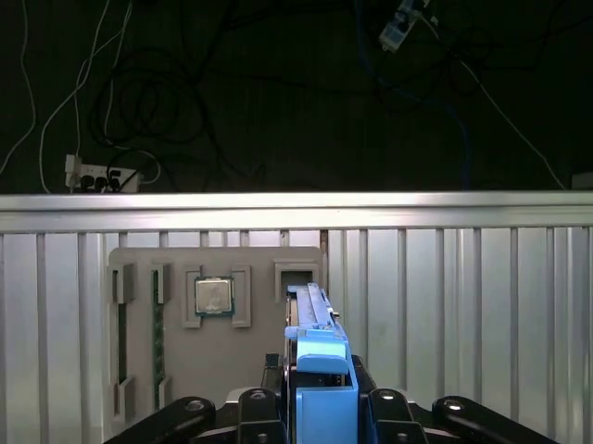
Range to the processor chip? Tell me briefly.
Close to 34.4 centimetres.
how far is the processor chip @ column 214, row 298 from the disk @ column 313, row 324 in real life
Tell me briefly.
19.9 centimetres or so.
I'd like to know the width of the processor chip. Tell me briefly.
Around 3.6 centimetres across.
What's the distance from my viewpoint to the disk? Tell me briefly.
About 16.6 centimetres.
